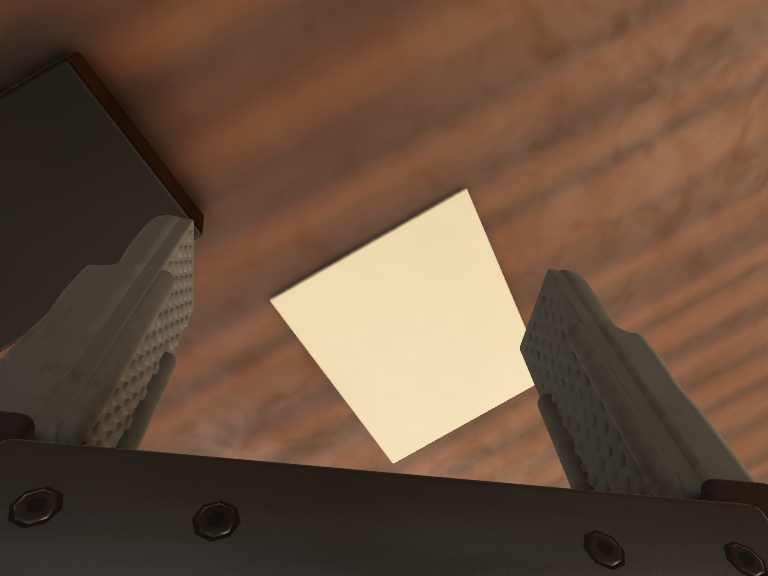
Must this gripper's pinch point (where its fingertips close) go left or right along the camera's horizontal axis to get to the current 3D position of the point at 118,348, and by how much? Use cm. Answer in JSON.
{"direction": "left", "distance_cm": 4.1}

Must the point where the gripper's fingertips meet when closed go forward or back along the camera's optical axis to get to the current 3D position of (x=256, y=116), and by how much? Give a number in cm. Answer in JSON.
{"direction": "forward", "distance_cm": 11.5}

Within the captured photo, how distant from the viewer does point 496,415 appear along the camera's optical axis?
1.355 feet

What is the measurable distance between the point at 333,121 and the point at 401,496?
0.242 meters

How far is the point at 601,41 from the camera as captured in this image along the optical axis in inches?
11.53

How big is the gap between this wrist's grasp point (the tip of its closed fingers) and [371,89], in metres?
0.157

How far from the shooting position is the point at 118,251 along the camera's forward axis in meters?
0.256

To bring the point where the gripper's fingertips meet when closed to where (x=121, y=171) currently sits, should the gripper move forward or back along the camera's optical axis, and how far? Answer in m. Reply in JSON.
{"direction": "forward", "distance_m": 0.086}

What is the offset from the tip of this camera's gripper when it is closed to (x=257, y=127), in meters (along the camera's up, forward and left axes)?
(0.079, 0.117, 0.058)

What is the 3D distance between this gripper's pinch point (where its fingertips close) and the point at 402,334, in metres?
0.200

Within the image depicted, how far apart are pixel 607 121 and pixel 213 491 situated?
1.045 ft

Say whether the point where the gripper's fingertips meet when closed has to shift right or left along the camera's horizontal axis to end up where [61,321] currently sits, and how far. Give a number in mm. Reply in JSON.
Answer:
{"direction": "left", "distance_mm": 52}

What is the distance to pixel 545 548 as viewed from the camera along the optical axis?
6.1cm

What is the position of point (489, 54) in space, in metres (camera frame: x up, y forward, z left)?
(0.120, 0.282, -0.054)

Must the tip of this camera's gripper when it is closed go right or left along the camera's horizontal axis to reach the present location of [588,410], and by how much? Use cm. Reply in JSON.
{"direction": "right", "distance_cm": 4.9}

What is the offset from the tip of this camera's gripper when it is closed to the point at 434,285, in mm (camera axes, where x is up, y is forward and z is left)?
(2, 185, -35)

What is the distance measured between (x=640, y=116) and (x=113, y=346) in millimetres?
319

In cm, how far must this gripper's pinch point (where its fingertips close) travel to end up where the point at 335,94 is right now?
15.4

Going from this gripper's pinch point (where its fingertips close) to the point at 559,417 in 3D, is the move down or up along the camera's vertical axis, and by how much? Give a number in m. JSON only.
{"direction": "down", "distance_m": 0.031}

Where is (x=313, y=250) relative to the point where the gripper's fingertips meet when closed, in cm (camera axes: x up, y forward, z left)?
(2.1, 15.7, 3.6)
